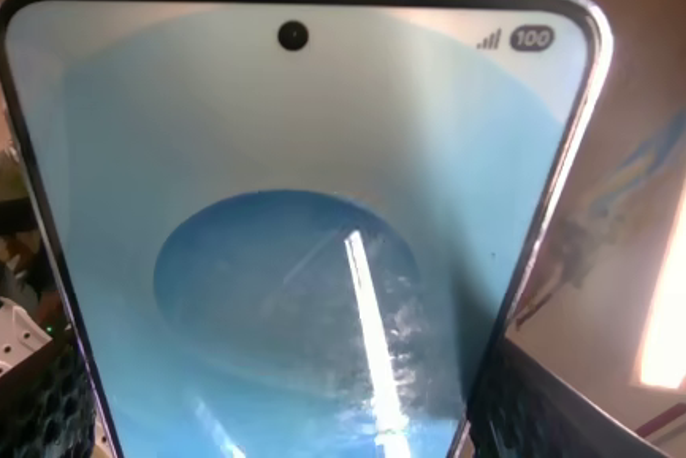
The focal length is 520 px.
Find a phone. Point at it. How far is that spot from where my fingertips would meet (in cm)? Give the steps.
Where the fingertips would meet: pixel (279, 356), depth: about 9.5 cm
Phone: pixel (300, 132), depth: about 6.6 cm
Ahead = object depth - fingertip depth = 6.6 - 9.5 = -2.9 cm
Right of the fingertips: about 0.3 cm
Down from the fingertips: about -3.9 cm
Distance = sqrt(ahead^2 + right^2 + down^2) = sqrt((-2.9)^2 + 0.3^2 + (-3.9)^2) = 4.9 cm
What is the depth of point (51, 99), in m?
0.064
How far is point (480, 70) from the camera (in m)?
0.063
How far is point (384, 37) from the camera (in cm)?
6.1
